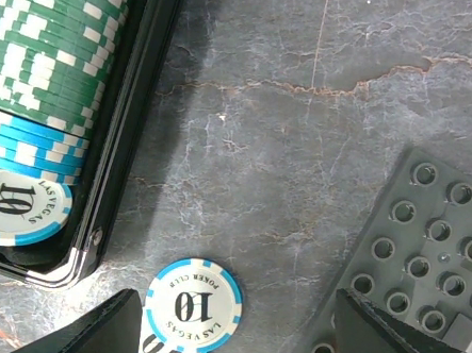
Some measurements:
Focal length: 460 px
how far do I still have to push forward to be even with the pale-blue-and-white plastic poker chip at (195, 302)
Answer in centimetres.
2.1 cm
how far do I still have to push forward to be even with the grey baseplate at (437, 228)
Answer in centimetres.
3.7 cm
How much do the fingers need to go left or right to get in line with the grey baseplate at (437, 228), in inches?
right: 3.0 in
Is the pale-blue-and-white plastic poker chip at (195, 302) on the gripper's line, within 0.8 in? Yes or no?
no
